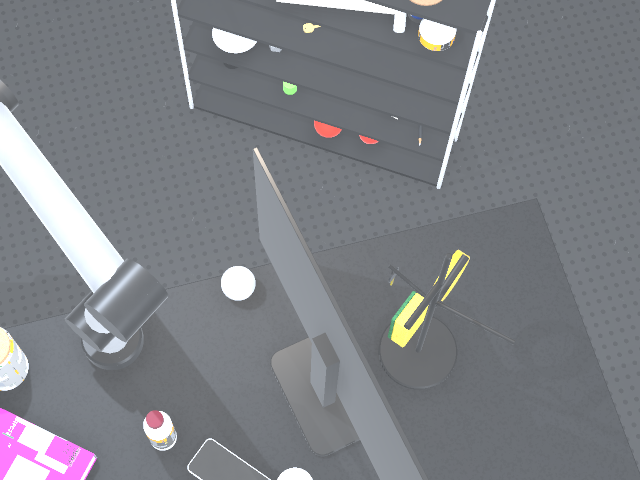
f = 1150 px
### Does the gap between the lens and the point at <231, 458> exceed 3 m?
No.

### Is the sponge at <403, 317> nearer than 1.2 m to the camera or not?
No.

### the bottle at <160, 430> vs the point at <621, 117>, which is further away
The point at <621, 117>.

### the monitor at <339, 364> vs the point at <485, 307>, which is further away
The point at <485, 307>.

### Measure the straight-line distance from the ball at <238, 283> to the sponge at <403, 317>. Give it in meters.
0.4 m.

